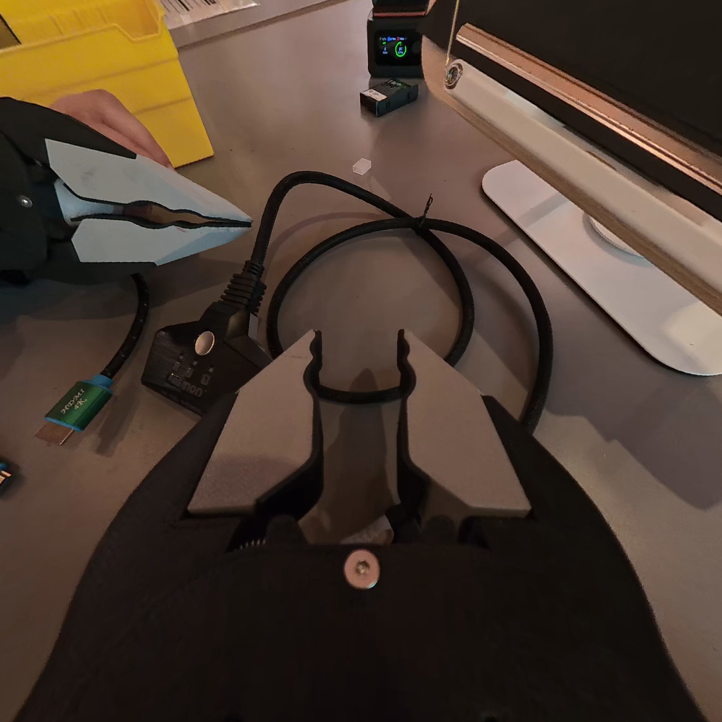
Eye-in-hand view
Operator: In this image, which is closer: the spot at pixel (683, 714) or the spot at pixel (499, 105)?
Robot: the spot at pixel (683, 714)
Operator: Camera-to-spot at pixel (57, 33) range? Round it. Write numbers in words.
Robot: thirty-two centimetres
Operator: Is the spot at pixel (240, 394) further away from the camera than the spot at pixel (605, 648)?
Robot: yes
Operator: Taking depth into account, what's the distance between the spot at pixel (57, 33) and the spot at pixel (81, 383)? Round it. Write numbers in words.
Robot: forty-two centimetres
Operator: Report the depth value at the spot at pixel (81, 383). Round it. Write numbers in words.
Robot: eighteen centimetres
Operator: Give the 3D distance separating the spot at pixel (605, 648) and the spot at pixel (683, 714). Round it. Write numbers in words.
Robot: one centimetre
